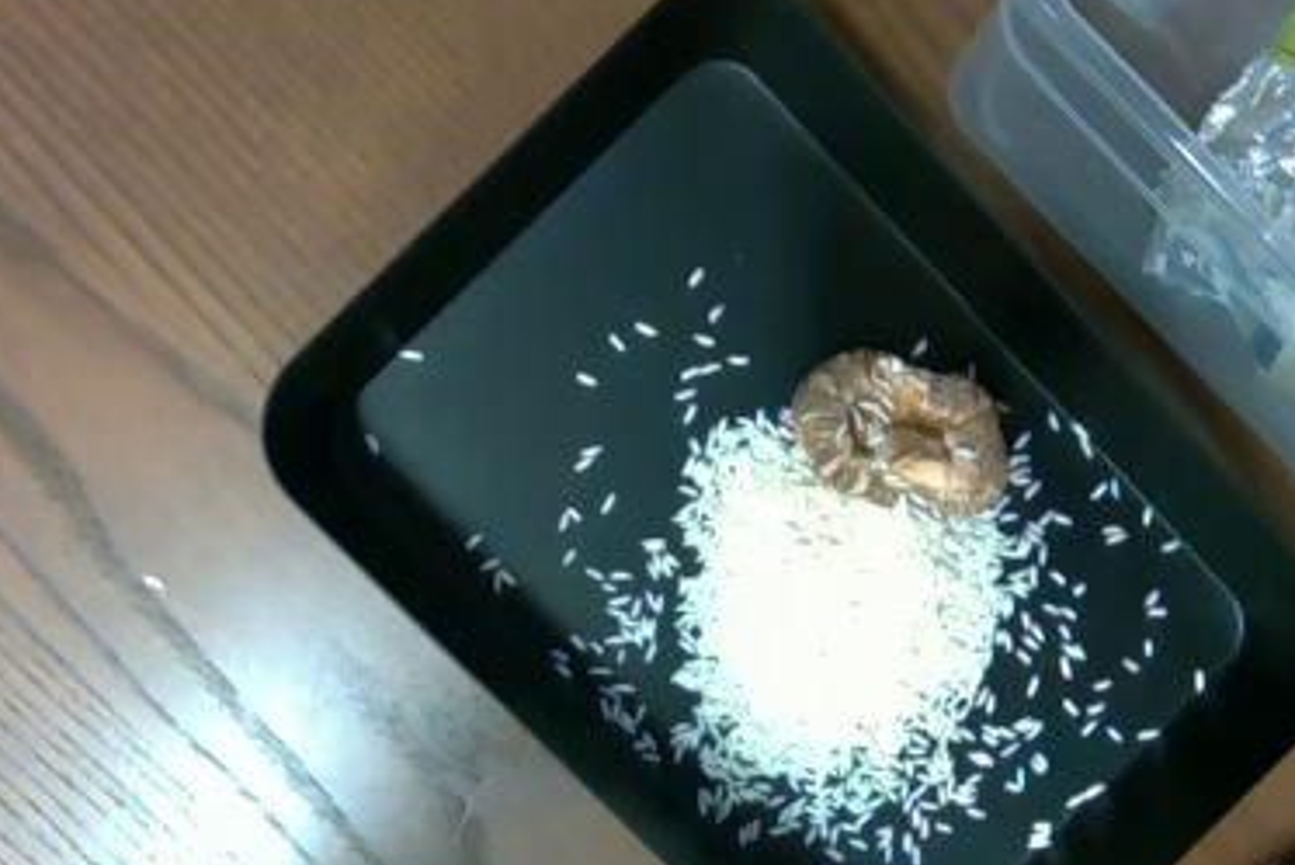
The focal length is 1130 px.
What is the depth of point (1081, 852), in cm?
35.2
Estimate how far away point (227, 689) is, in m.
0.336
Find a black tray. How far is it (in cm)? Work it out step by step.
Position in the image: (723, 161)
Edge pixels: (575, 769), (1056, 293)
Span in pixels = √((1056 − 575)² + (769 − 293)²) = 677 px
Physical span ≈ 19.7 cm
Depth = focal length × physical span ÷ span in pixels = 1130 × 19.7 ÷ 677 = 32.9 cm
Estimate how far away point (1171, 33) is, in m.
0.341
